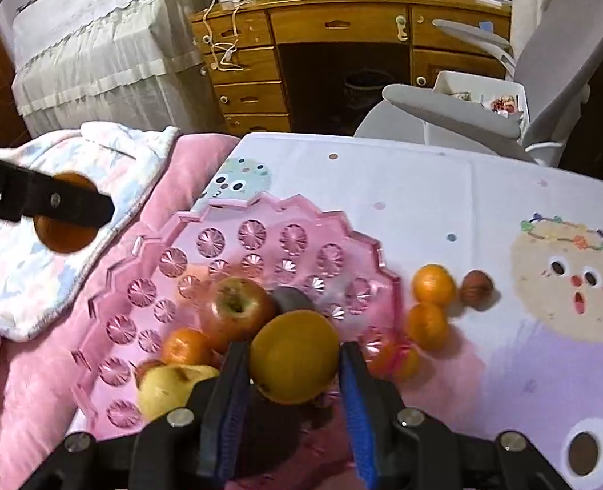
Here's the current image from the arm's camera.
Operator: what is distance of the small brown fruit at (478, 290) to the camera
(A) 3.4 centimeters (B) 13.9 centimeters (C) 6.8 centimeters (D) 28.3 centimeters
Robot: (D)
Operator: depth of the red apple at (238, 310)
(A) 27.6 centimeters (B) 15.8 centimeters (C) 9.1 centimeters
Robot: (A)
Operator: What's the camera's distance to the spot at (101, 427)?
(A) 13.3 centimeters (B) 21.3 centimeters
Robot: (B)
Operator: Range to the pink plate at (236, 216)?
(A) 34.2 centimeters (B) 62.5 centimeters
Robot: (A)
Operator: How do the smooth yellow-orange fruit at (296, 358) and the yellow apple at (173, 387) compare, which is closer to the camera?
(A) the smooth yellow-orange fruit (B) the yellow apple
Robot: (A)
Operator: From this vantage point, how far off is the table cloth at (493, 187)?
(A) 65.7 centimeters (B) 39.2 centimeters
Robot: (B)
